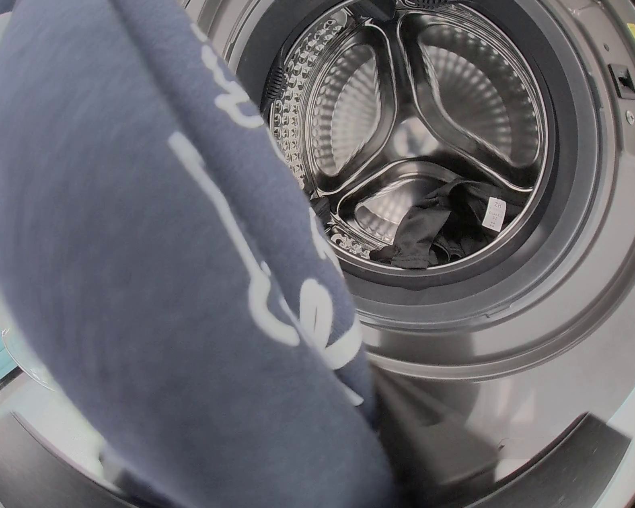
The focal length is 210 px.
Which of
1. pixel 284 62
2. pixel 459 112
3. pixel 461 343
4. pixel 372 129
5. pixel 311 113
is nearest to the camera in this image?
pixel 461 343

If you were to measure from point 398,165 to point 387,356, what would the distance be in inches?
13.05

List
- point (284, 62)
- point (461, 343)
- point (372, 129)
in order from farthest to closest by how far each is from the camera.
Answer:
1. point (372, 129)
2. point (284, 62)
3. point (461, 343)

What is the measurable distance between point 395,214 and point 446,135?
0.619ft

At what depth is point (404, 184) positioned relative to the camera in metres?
0.392

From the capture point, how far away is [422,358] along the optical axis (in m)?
0.189

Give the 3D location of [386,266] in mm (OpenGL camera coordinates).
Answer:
(84, -15, -251)

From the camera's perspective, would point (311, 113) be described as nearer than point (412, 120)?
No

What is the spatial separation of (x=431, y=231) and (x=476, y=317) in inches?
4.33

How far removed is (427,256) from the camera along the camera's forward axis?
223 millimetres

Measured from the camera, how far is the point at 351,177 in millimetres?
449

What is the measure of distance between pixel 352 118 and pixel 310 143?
124 millimetres

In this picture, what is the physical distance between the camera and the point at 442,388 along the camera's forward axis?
17.9 centimetres

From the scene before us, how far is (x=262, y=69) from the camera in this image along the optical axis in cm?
16.5

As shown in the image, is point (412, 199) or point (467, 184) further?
point (412, 199)

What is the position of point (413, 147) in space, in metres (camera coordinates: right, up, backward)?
(0.177, 0.190, -0.339)

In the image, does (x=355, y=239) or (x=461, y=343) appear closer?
(x=461, y=343)

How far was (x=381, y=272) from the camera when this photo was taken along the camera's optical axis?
24.3 cm

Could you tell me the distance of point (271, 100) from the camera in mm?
208

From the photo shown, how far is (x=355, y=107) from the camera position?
372 millimetres

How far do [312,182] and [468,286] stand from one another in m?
0.432

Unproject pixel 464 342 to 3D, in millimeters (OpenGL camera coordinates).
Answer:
(128, -76, -154)

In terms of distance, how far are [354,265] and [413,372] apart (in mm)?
138
